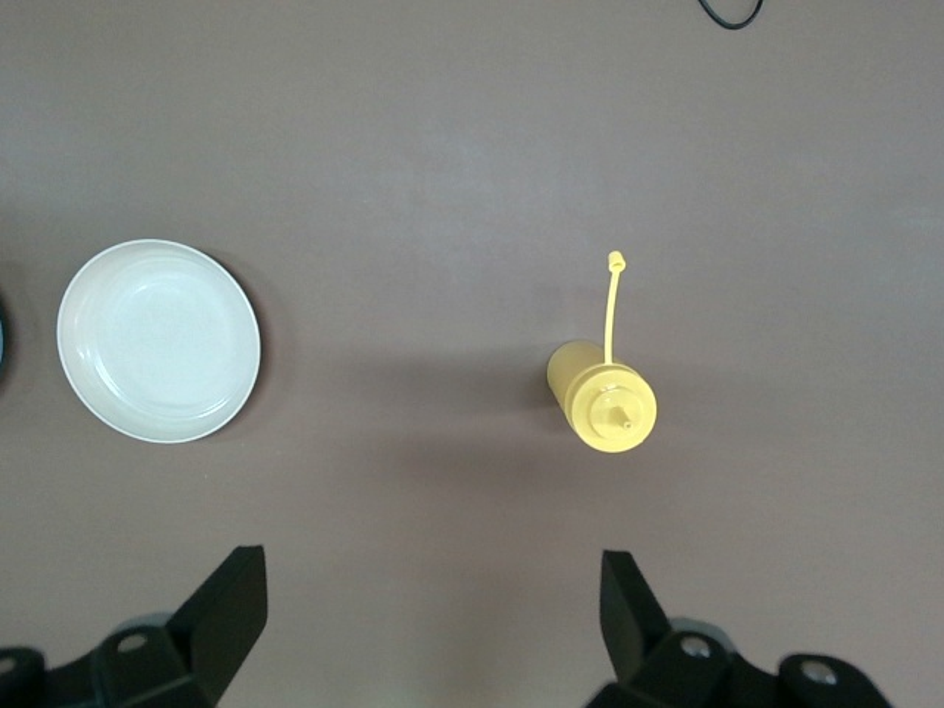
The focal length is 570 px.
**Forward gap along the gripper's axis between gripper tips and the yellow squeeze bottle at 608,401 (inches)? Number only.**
9.2

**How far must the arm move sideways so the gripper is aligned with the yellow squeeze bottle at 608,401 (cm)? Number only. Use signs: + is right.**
10.5

